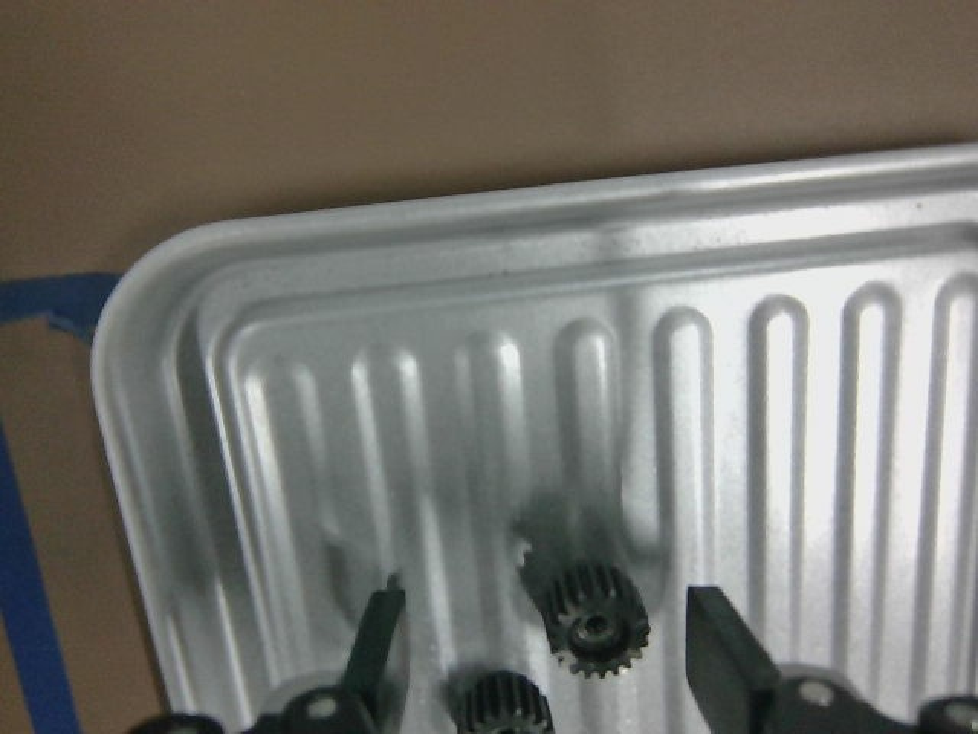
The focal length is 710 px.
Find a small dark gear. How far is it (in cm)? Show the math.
Pixel: (596, 620)
Endpoints: (580, 562), (610, 672)
Span in pixels = sqrt((610 - 580)**2 + (672 - 562)**2) = 114 px
Real span ~ 2.3 cm
Depth = focal length * real span / span in pixels = 710 * 2.3 / 114 = 14.3 cm
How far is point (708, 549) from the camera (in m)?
0.161
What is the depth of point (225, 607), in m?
0.152
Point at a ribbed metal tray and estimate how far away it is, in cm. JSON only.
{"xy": [718, 360], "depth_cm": 15.0}
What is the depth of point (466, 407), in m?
0.146
